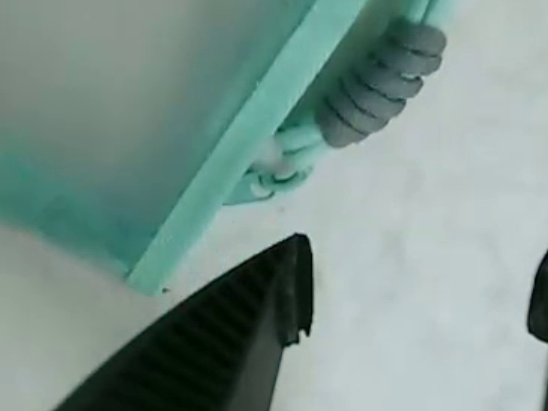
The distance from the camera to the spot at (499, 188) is 18.7 cm.
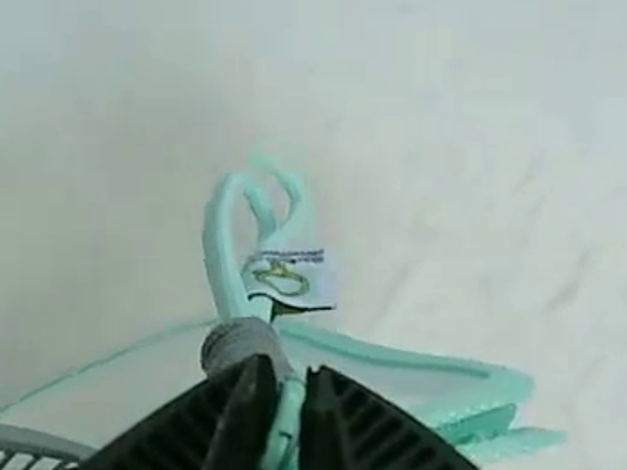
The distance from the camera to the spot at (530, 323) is 33.3 cm.
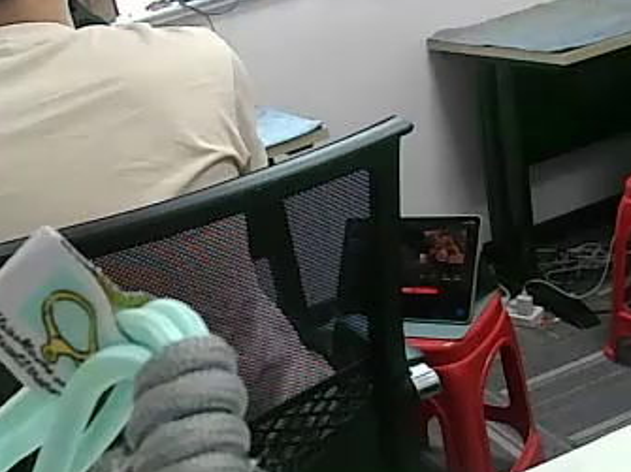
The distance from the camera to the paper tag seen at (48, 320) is 15.4 cm.
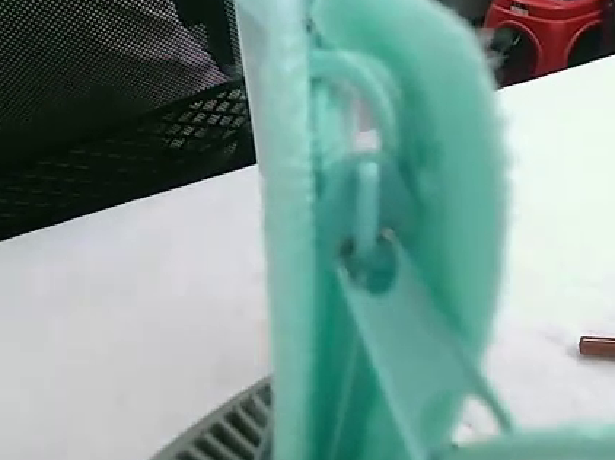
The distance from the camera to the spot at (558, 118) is 48.8 cm.
